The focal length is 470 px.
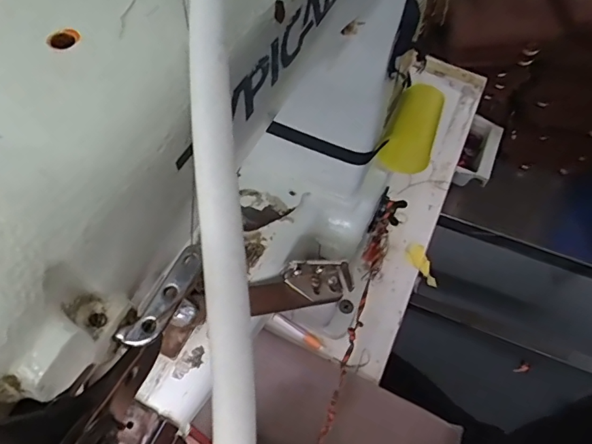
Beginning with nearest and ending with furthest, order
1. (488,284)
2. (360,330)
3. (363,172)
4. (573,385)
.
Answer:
1. (363,172)
2. (360,330)
3. (573,385)
4. (488,284)

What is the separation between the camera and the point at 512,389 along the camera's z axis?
1248mm

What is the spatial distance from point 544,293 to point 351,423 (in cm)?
116.4

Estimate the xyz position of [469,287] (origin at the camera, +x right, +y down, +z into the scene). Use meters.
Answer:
(0.516, 0.196, 1.408)

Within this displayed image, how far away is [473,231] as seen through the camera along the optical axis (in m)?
0.799

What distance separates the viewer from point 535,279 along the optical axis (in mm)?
1365

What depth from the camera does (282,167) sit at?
356 millimetres

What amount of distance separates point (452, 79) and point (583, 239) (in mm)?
349

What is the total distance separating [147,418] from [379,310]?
11.78 inches

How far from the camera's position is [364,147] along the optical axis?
12.85 inches

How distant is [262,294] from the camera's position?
1.039 feet

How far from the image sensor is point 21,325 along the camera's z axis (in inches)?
3.59

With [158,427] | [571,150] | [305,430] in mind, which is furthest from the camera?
[571,150]

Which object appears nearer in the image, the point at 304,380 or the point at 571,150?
the point at 304,380

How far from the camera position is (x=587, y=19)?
687 millimetres

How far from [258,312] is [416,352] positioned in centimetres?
107.1

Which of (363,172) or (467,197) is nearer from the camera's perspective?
(363,172)

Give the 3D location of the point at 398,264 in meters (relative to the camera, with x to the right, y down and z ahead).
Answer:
(0.120, 0.050, 0.555)

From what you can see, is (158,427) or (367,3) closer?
(367,3)

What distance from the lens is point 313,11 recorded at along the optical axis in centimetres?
16.6

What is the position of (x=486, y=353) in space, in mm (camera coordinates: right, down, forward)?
(516, 357, 1282)

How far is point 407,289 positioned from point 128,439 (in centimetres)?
35.0
